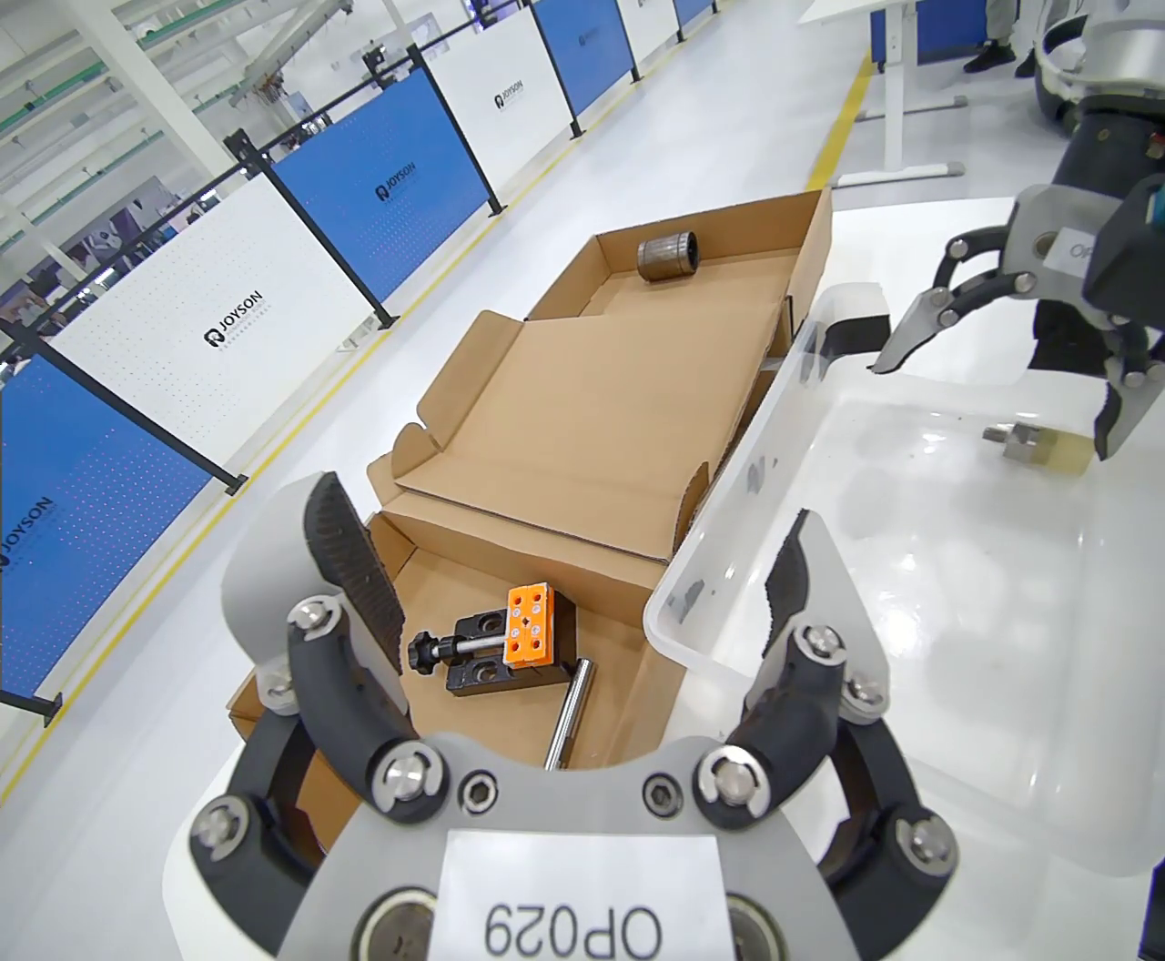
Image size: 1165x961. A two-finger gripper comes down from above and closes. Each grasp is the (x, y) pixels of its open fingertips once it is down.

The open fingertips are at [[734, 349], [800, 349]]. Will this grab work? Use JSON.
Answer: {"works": false, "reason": "blocked"}

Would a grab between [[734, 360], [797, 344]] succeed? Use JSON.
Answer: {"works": false, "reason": "blocked"}

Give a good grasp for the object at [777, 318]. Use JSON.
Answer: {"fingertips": [[747, 349], [786, 349]]}

